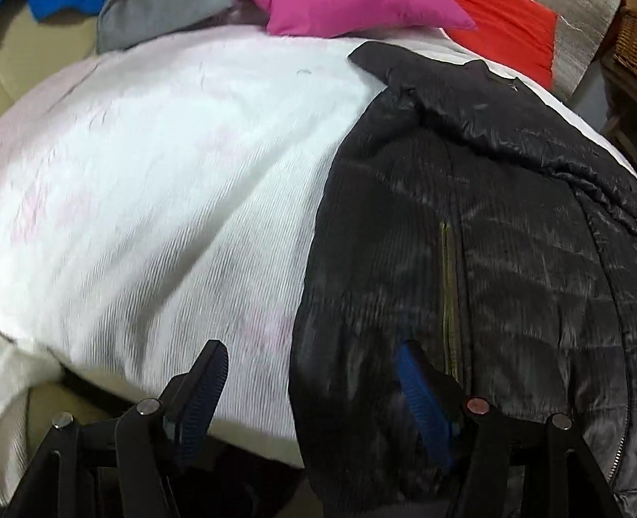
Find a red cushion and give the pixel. (501, 34)
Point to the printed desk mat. Not in frame.
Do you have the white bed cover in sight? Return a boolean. True
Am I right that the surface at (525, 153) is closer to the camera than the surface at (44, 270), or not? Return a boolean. False
